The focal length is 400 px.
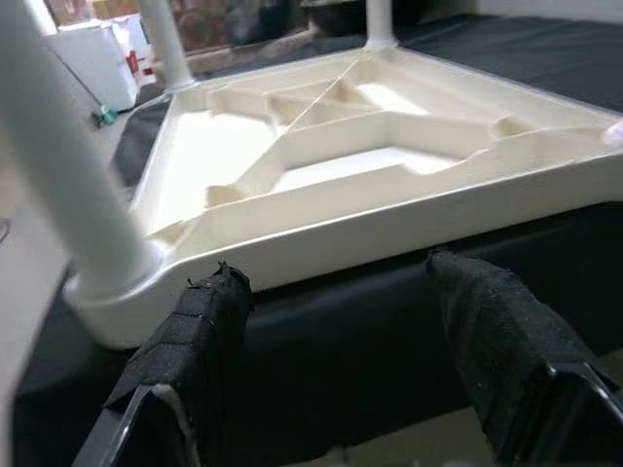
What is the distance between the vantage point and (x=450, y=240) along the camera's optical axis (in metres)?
0.236

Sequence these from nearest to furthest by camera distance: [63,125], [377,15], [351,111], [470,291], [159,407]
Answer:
[159,407]
[470,291]
[63,125]
[351,111]
[377,15]

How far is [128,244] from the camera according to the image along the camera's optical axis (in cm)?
18.7

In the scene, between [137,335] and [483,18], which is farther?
[483,18]

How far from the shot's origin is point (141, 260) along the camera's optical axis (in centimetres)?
19.4

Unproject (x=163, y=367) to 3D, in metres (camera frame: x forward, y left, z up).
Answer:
(0.065, 0.025, -0.022)

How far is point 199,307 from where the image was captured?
8.0 cm

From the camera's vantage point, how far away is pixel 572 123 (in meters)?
0.302

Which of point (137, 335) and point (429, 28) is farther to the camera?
point (429, 28)

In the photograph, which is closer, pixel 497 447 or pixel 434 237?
pixel 497 447

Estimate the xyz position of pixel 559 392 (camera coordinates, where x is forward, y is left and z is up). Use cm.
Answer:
(6.1, -3.7, -2.4)

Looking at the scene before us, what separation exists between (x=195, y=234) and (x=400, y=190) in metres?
0.129

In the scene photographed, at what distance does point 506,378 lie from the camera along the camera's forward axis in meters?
0.070

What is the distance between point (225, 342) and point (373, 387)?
0.542 ft

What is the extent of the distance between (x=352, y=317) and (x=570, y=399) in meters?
0.153

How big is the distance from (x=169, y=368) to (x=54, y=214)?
0.135 metres

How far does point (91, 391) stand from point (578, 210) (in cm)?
29.2

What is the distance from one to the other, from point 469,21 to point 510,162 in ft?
2.585

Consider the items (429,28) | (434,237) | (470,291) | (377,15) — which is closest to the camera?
(470,291)

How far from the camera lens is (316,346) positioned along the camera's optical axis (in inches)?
8.24

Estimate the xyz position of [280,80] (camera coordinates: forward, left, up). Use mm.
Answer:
(595, 57, 232)

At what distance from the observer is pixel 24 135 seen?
145 mm

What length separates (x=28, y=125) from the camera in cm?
14.4
